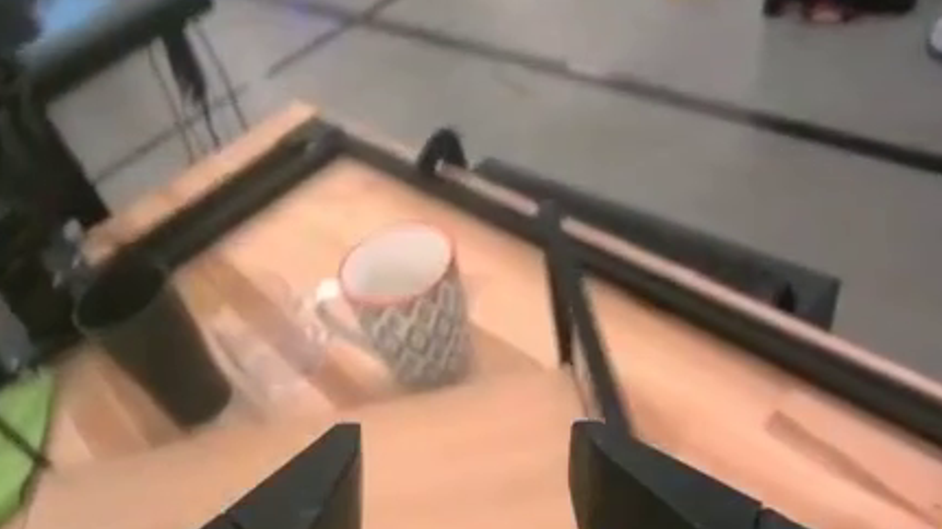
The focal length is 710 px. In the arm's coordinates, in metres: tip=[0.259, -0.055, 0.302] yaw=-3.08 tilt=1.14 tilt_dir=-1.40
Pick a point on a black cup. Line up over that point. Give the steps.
Black cup: pixel (136, 320)
Going straight down, the gripper lands: below the image
Error right in the image ≈ -0.256 m
Error up in the image ≈ 0.290 m
Image right, in the arm's axes = (cos(yaw), sin(yaw)) = (cos(-3.08), sin(-3.08)) = (-0.998, -0.062)
Image up, in the arm's axes = (-sin(yaw), cos(yaw)) = (0.062, -0.998)
Move = error right × image right + error up × image up = -0.256 × (-0.998, -0.062) + 0.290 × (0.062, -0.998) = (0.273, -0.274) m
New position = tip + move = (0.259, -0.055) + (0.273, -0.274) = (0.532, -0.329) m
Length of the move = √(0.273² + (-0.274)²) = 0.387 m
Lined up before moving (within 0.02 m)? 0.387 ≥ 0.02, so no
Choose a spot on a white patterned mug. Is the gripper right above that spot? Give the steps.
White patterned mug: pixel (398, 285)
Going straight down, the gripper lands: below the image
Error right in the image ≈ -0.069 m
Error up in the image ≈ 0.301 m
Image right, in the arm's axes = (cos(yaw), sin(yaw)) = (cos(-3.08), sin(-3.08)) = (-0.998, -0.062)
Image up, in the arm's axes = (-sin(yaw), cos(yaw)) = (0.062, -0.998)
Move = error right × image right + error up × image up = -0.069 × (-0.998, -0.062) + 0.301 × (0.062, -0.998) = (0.088, -0.296) m
New position = tip + move = (0.259, -0.055) + (0.088, -0.296) = (0.347, -0.351) m
Length of the move = √(0.088² + (-0.296)²) = 0.309 m
Lined up (within 0.02 m)? 0.309 ≥ 0.02, so no
